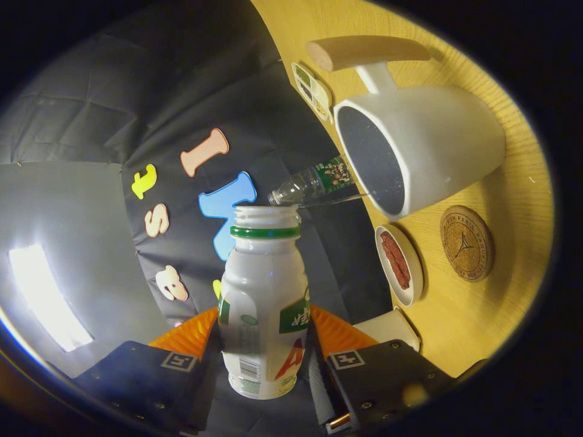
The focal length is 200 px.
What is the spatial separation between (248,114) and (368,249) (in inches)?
32.60

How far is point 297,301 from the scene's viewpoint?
0.097 metres

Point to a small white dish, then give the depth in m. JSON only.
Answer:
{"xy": [399, 264], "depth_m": 0.283}

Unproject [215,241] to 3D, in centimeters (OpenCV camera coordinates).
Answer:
(-34.3, 11.8, 85.7)

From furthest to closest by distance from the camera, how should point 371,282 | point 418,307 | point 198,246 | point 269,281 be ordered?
point 198,246 → point 371,282 → point 418,307 → point 269,281

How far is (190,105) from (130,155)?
625mm

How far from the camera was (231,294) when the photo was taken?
0.301 feet

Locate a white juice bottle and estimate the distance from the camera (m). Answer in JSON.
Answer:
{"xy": [263, 303], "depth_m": 0.088}

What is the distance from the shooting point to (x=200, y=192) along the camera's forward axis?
0.871m

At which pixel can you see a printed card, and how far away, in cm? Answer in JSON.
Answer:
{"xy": [313, 91], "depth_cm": 36.0}

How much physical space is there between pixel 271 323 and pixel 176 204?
1.021 meters

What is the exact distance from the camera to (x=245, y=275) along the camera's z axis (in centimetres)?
9.2

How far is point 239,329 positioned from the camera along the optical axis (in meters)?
0.090

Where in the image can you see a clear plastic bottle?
(313, 182)

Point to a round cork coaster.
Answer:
(466,242)

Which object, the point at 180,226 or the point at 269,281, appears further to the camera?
the point at 180,226

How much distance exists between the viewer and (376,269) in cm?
67.7

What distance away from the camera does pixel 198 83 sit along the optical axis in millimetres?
663

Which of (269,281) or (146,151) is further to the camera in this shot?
(146,151)

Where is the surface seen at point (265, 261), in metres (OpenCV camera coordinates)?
(-0.012, 0.024, 0.093)

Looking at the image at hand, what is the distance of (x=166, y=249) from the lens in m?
0.948

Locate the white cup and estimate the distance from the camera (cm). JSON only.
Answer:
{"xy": [418, 152], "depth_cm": 5.0}

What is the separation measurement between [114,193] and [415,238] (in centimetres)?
174.7
